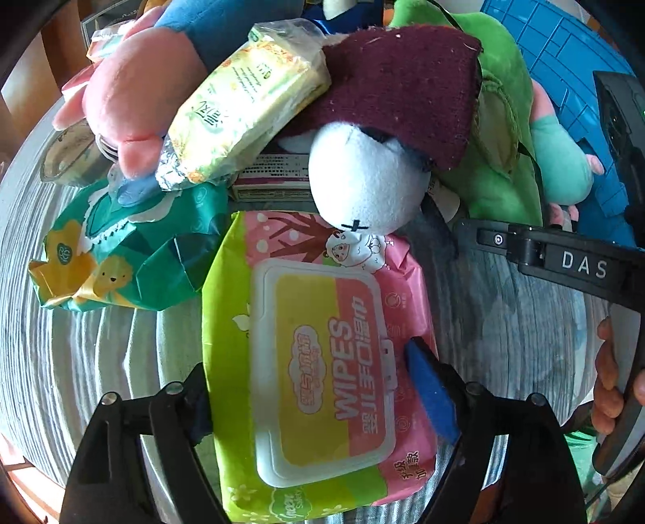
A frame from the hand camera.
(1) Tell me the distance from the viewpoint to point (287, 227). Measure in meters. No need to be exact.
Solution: About 0.12 meters.
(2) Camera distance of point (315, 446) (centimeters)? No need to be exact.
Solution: About 8 centimeters.
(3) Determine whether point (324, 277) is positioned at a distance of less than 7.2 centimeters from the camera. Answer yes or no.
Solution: No.
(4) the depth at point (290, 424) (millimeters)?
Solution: About 81 millimeters.
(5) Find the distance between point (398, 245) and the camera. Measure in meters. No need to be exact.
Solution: About 0.13 meters.
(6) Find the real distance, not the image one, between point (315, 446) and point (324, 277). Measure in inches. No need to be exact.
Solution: About 3 inches.
